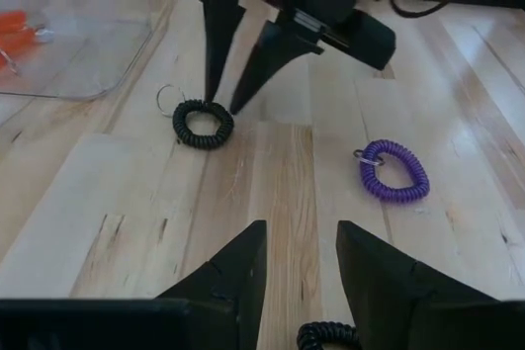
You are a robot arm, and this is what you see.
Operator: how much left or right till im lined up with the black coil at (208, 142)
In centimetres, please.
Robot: Best guess: 6.0 cm left.
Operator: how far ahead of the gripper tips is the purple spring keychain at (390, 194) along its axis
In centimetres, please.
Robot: Roughly 10.0 cm.
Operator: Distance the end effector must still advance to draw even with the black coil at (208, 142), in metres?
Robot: Approx. 0.133 m.
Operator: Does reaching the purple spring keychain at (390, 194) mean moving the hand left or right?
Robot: Right.
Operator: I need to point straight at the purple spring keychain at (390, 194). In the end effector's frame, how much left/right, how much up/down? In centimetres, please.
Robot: You'd move 6.5 cm right and 2.5 cm down.
